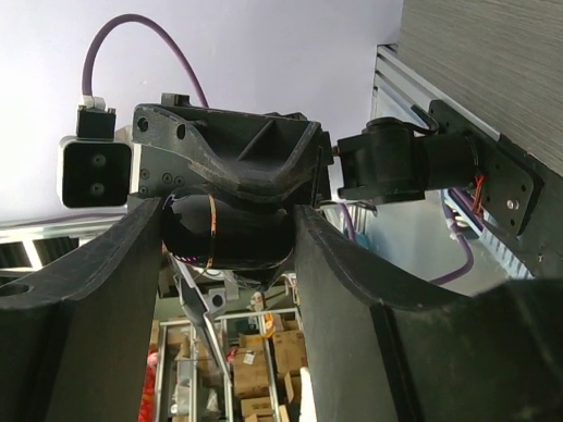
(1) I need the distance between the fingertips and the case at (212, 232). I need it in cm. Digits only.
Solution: 2.0
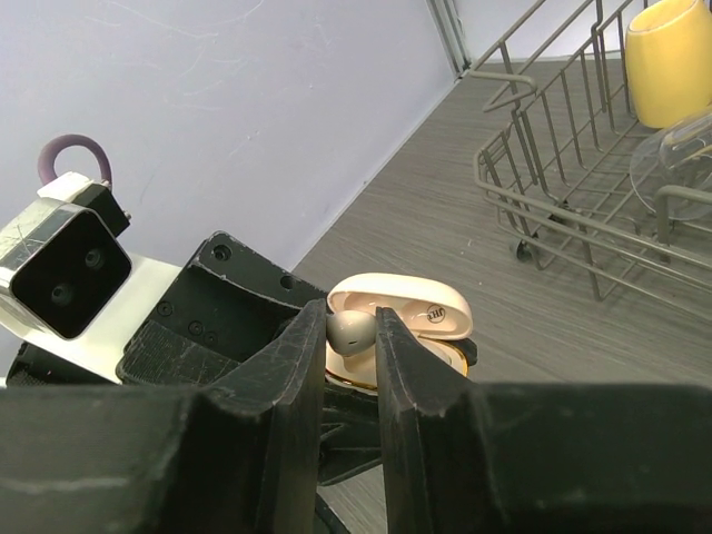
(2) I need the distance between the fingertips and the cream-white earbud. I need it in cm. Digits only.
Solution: 0.6
